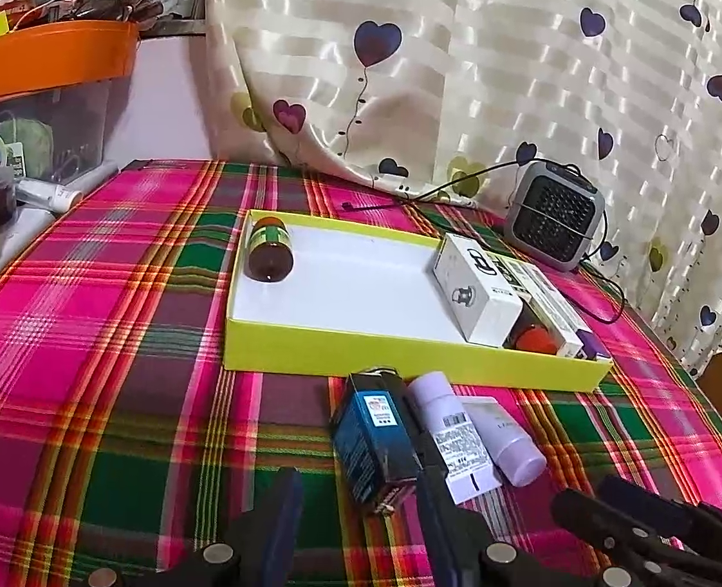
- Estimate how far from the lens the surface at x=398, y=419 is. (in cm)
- 15.5cm.
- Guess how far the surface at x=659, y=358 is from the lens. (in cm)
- 38.7cm.
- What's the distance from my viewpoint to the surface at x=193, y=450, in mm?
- 156mm.
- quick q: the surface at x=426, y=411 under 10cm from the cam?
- No.
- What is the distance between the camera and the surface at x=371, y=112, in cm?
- 46.2cm.
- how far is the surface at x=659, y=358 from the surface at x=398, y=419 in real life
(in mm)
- 426mm.
